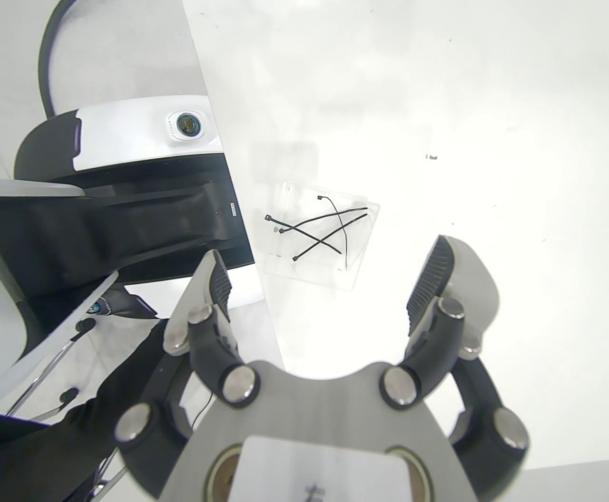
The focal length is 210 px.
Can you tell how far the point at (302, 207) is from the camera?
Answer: 23.2 centimeters
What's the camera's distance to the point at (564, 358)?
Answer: 28.9 centimeters
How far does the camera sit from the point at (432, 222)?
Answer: 23.9 centimeters
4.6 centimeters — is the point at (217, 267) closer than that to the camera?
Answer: no
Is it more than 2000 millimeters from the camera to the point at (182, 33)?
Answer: no
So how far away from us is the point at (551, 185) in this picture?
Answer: 22.8 centimeters
